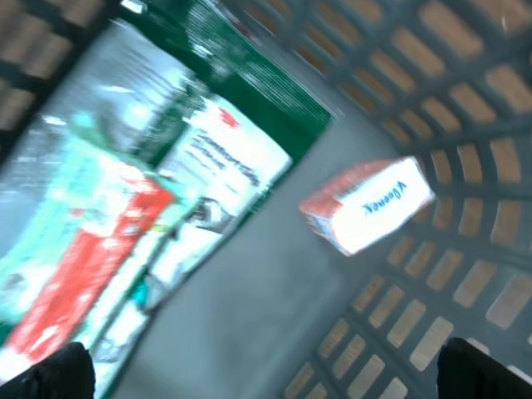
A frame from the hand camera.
Query: Tell me the sideways offset of the small box at (x=369, y=201) relative to the end effector.
a) right: 5 centimetres b) left: 5 centimetres
Result: a
Query: How far is the small box at (x=369, y=201) from me, looking through this camera?
a) 19 centimetres b) 10 centimetres c) 5 centimetres
Result: a
